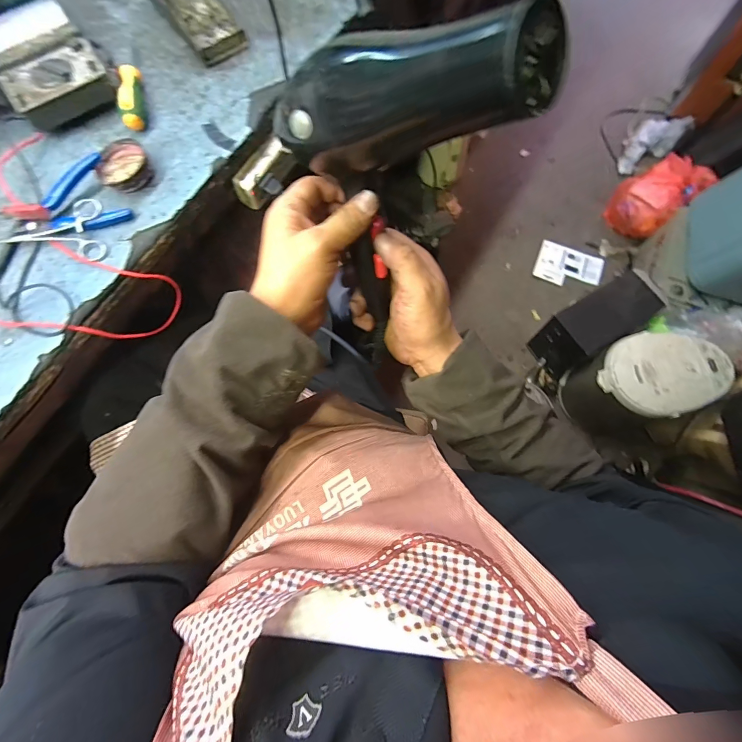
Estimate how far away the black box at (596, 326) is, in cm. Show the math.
Opposite edges: (535, 359), (654, 287)
Physical span ≈ 40.9 cm
Span in the image = √((654 − 535)² + (359 − 287)²) = 139 px
Focal length ≈ 370 px
Distance = focal length × physical span ÷ span in the image = 370 × 40.9 ÷ 139 = 108.9 cm
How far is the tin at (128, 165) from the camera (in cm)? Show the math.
Opposite edges: (95, 170), (154, 170)
Physical span ≈ 7.0 cm
Span in the image = 154 − 95 = 59 px
Distance = focal length × physical span ÷ span in the image = 370 × 7.0 ÷ 59 = 43.9 cm
